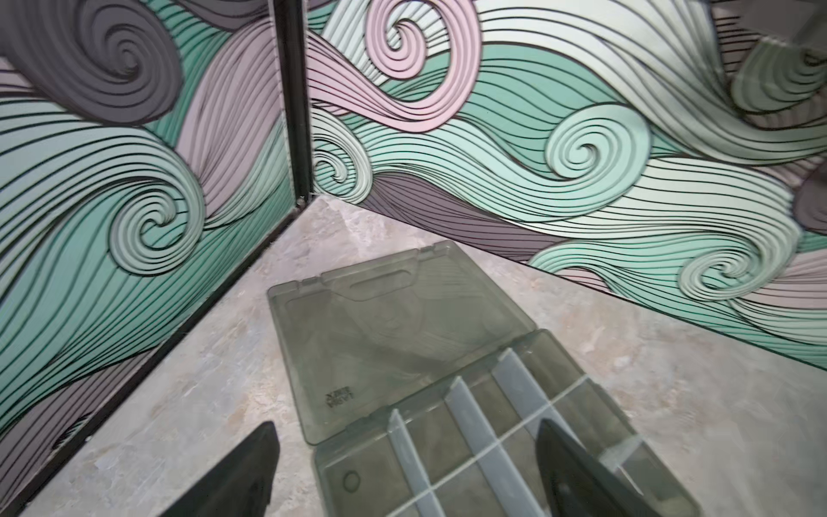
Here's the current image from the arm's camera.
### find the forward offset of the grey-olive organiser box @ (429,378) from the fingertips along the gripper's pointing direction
Approx. 17.9 centimeters.

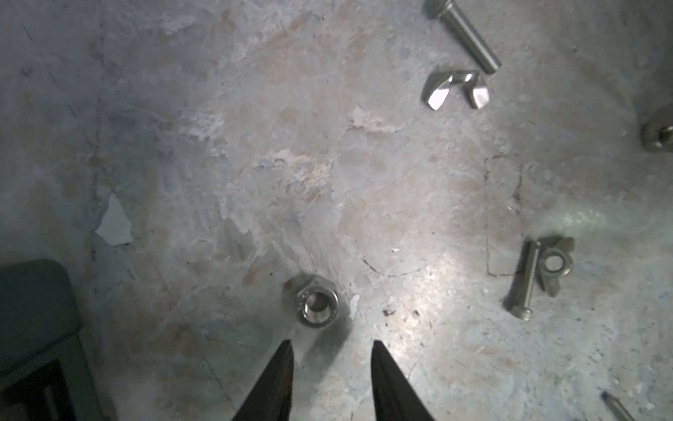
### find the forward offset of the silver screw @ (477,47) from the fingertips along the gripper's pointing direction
Approx. 6.3 centimeters.

